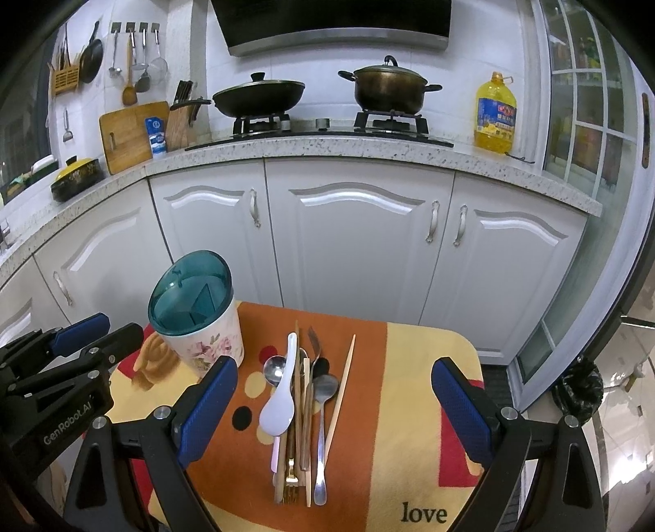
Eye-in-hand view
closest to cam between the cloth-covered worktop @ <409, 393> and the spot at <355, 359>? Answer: cloth-covered worktop @ <409, 393>
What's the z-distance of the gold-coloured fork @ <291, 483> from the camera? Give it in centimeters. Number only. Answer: 21.5
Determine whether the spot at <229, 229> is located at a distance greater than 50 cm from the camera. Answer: Yes
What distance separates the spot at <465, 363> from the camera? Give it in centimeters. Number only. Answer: 33.7
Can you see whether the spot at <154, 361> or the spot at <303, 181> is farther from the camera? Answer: spot at <303, 181>
